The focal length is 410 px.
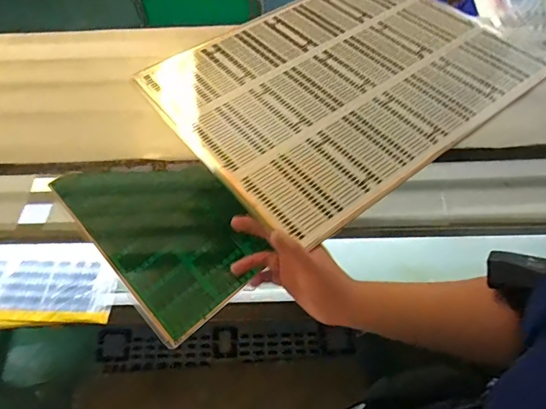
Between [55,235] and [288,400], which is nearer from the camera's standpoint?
[55,235]

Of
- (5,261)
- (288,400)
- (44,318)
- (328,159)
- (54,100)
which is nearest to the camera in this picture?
(328,159)

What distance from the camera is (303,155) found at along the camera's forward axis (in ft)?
1.77

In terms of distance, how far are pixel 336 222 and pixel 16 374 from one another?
5.713 ft

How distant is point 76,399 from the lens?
1.57 meters

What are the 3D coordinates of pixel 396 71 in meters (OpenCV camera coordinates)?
(0.189, -0.206, 0.640)

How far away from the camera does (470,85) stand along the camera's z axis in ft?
2.03

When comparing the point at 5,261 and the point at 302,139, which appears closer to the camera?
the point at 302,139

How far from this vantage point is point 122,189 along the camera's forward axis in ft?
3.25

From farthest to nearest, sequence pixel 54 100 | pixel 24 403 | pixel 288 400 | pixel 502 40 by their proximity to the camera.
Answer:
1. pixel 24 403
2. pixel 288 400
3. pixel 502 40
4. pixel 54 100

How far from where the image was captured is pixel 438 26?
703 millimetres

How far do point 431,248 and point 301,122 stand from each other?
0.86 metres

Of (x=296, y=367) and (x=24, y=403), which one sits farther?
(x=24, y=403)

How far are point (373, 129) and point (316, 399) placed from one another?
1.10m

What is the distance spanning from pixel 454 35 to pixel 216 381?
1.31 metres

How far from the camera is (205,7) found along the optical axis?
227.6 centimetres

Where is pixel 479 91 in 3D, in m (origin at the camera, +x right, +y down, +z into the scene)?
(0.302, -0.166, 0.613)

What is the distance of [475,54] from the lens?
0.66 meters

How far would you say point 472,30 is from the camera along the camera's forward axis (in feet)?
2.27

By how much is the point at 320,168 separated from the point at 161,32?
41.2 cm

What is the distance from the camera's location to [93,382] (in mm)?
1564

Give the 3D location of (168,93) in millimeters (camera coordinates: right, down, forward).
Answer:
(-157, -166, 605)

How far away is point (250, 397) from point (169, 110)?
3.817 ft
